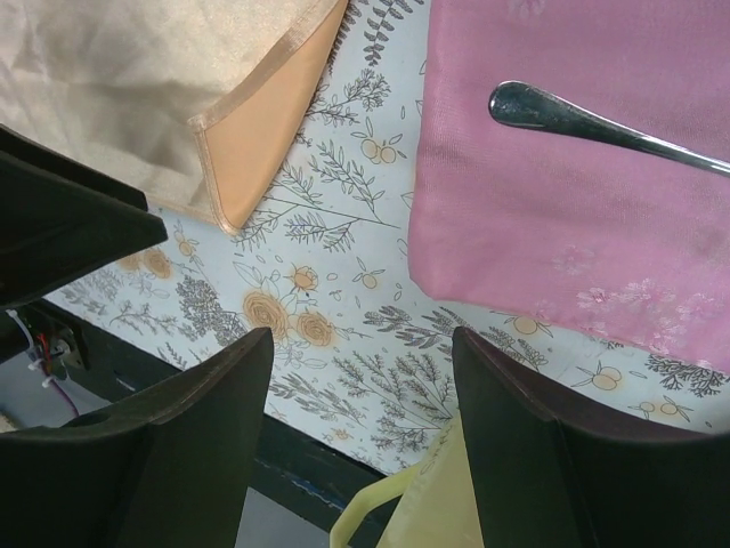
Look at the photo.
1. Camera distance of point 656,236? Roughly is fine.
178 mm
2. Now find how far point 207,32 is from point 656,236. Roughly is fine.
238 mm
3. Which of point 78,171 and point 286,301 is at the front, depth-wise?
Point 78,171
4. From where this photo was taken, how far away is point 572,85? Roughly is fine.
168 mm
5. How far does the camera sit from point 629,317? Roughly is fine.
193 mm
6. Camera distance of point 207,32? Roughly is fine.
235 mm
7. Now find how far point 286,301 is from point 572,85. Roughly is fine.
209 mm
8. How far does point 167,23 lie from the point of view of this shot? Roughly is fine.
244 mm
